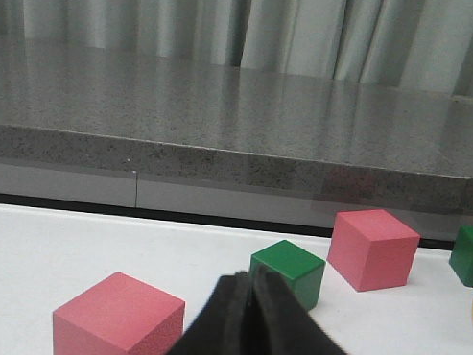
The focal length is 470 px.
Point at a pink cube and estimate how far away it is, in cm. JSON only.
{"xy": [119, 326], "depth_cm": 29.6}
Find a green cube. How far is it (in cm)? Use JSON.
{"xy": [300, 267], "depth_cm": 40.7}
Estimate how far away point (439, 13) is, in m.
1.105
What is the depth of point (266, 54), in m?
1.108
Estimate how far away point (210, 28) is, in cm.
108.4
